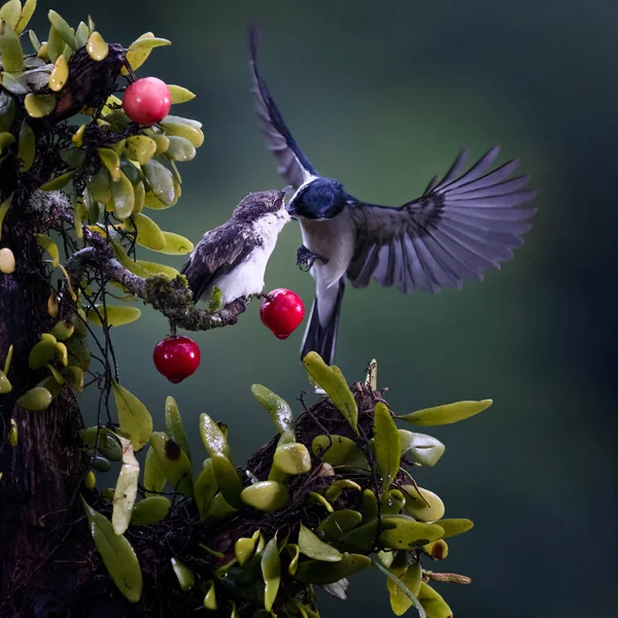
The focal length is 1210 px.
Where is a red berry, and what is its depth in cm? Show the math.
Position in the image: (282, 312)
Edge pixels: (279, 338), (284, 288)
Apparent size = √((284 − 279)² + (338 − 288)²) = 50 px
Actual size ≈ 2.5 cm
Distance = focal length × actual size / apparent size = 1210 × 2.5 / 50 = 60.5 cm
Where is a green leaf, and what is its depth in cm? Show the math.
Position in the image: (115, 554)
Edge pixels: (82, 498), (139, 598)
Apparent size = √((139 − 82)² + (598 − 498)²) = 115 px
Actual size ≈ 4.8 cm
Distance = focal length × actual size / apparent size = 1210 × 4.8 / 115 = 50.5 cm
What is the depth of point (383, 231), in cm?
76.7
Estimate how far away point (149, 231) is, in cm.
56.6
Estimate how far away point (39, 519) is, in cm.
53.1
